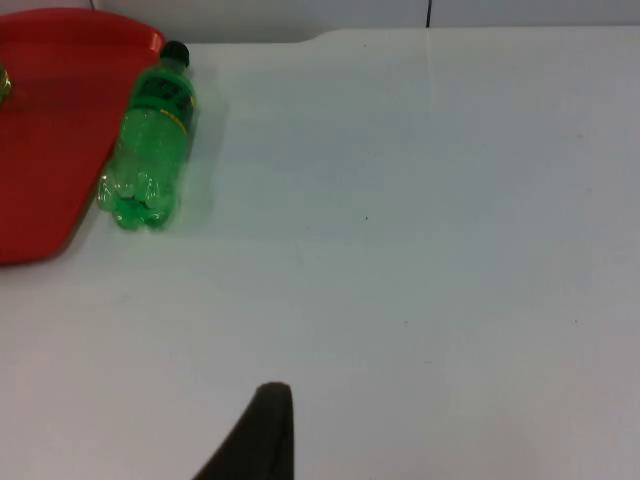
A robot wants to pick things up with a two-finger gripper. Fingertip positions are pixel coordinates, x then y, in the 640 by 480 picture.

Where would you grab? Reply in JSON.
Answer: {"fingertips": [[108, 139], [200, 145]]}

